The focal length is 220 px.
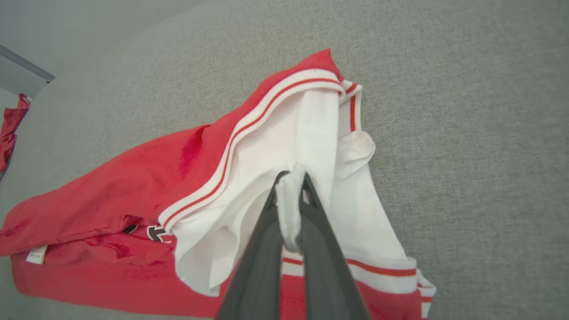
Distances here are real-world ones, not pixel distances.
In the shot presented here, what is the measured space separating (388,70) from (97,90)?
0.419m

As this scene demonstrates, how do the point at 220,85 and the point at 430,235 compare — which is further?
the point at 220,85

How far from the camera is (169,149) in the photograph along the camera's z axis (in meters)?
0.188

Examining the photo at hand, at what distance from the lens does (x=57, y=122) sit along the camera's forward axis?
0.359 meters

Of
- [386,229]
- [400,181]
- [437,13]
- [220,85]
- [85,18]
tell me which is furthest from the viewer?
[85,18]

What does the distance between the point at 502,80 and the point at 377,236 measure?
0.139 m

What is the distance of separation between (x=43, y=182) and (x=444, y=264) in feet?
1.581

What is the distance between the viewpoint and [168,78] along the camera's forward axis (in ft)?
0.889

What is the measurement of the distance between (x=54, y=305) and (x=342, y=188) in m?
0.349

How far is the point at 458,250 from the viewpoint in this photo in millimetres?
124

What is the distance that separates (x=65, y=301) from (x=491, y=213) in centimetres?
38.8

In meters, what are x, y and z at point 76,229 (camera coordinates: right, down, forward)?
(-0.191, 0.065, 0.193)

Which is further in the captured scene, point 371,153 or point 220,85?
point 220,85

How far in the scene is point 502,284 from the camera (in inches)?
4.44

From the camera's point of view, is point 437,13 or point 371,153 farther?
point 437,13

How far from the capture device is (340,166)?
14.0 cm

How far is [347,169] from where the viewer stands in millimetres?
140

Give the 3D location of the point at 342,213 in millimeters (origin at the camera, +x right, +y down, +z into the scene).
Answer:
(36, 33, 134)

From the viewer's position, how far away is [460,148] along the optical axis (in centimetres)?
13.8

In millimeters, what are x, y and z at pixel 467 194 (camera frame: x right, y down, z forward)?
(112, 22, 130)

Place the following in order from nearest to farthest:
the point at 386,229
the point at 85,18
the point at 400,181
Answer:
the point at 386,229, the point at 400,181, the point at 85,18

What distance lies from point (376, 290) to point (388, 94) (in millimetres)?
133

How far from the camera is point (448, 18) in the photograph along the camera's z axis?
17.3 cm
